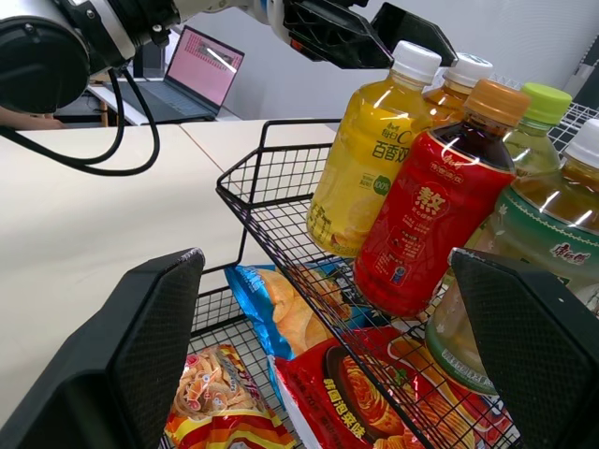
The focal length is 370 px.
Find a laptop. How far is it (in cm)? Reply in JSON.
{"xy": [192, 93], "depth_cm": 122.9}
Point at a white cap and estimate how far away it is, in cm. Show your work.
Location: (416, 63)
Edge pixels: (394, 54), (436, 70)
Apparent span = √((436 - 394)² + (70 - 54)²) = 45 px
True span ≈ 2.5 cm
Distance from the camera = focal length × true span / apparent span = 370 × 2.5 / 45 = 20.6 cm
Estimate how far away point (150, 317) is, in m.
0.067
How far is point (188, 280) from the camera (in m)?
0.090
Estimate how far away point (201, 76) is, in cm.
121.3
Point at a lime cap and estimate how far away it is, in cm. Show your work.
Location: (549, 102)
Edge pixels: (537, 121), (549, 86)
Apparent span = √((549 - 537)² + (121 - 86)²) = 37 px
True span ≈ 2.2 cm
Distance from the camera = focal length × true span / apparent span = 370 × 2.2 / 37 = 22.0 cm
